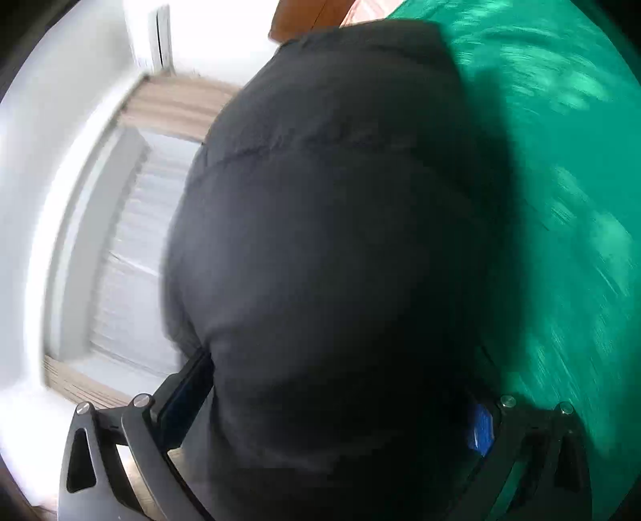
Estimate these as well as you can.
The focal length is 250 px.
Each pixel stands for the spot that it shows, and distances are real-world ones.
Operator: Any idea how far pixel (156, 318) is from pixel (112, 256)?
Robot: 35.2 in
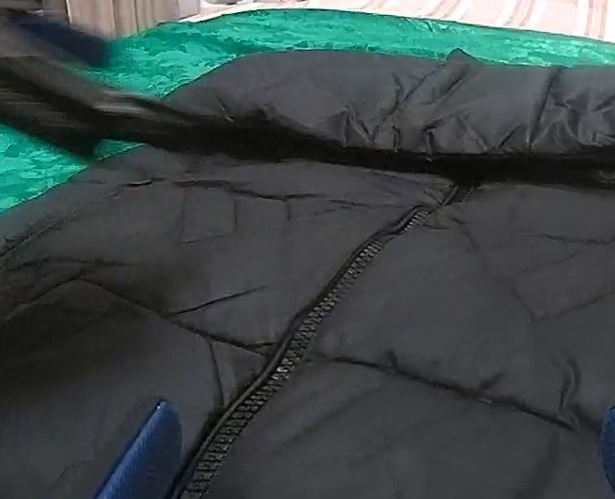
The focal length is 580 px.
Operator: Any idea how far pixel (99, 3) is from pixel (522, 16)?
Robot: 64.9 in
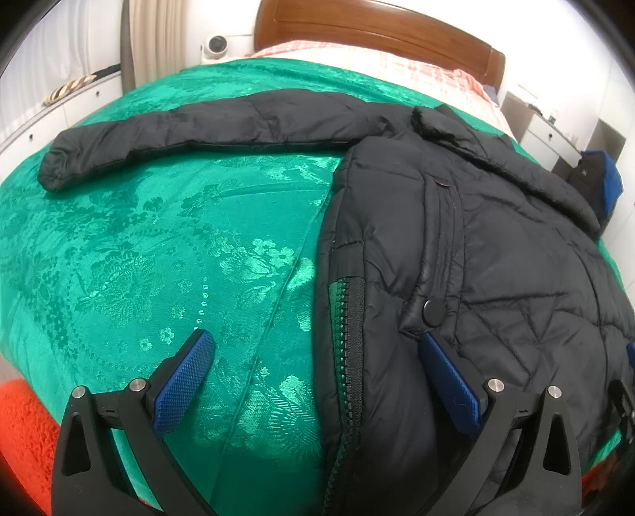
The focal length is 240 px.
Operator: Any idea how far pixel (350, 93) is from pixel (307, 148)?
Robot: 15.9 in
